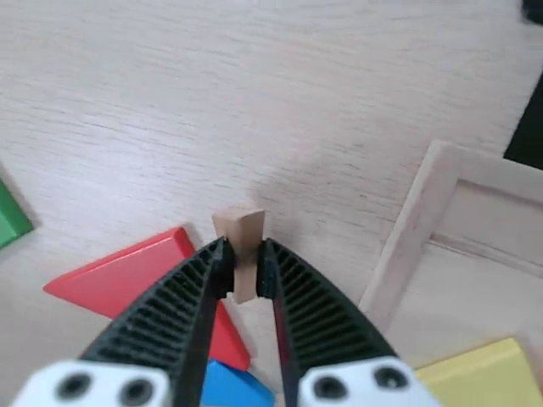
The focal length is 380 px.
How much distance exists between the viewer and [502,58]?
128 mm

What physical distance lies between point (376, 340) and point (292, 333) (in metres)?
0.019

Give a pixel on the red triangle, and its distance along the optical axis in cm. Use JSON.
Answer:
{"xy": [137, 284], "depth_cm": 16.6}

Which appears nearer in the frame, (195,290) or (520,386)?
(195,290)

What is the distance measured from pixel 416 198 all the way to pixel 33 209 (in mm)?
161

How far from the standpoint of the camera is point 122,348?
85 mm

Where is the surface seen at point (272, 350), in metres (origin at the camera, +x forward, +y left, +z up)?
(0.173, -0.003, -0.068)

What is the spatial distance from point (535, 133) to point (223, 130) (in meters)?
0.110

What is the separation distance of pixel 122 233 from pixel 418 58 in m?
0.136

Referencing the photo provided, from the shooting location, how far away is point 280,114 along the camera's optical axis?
0.145 m

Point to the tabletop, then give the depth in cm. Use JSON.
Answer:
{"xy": [255, 102], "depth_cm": 14.5}

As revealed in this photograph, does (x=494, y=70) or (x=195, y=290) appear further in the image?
(x=494, y=70)

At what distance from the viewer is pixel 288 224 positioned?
156mm

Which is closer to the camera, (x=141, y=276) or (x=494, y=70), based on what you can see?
(x=494, y=70)

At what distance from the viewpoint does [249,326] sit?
17.1 cm

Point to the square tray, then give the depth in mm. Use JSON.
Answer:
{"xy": [416, 230], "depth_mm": 146}

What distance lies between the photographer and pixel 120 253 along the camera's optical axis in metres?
0.167

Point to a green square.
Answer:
[9,222]

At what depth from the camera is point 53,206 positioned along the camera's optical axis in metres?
0.170

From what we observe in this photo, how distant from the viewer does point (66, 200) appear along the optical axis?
168 millimetres

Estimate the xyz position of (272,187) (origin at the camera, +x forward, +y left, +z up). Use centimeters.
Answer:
(15.3, -0.3, 0.4)

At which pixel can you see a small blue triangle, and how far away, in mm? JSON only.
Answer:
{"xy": [242, 393], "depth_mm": 172}
